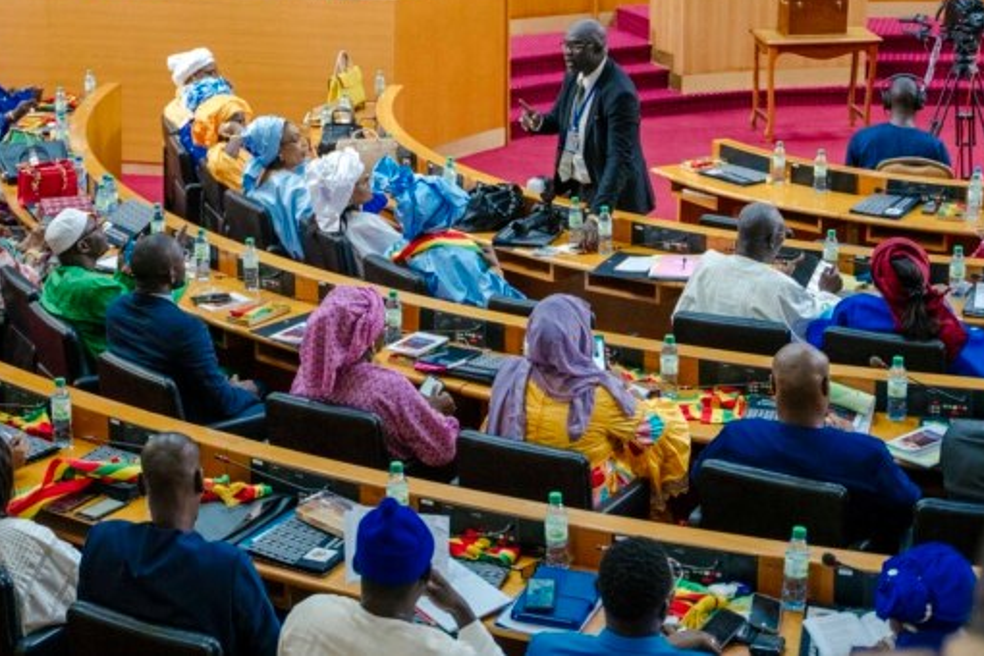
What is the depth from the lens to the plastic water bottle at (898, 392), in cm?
614.8
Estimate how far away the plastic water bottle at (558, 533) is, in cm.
488.7
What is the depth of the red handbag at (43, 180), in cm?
922.3
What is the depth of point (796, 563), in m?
4.652
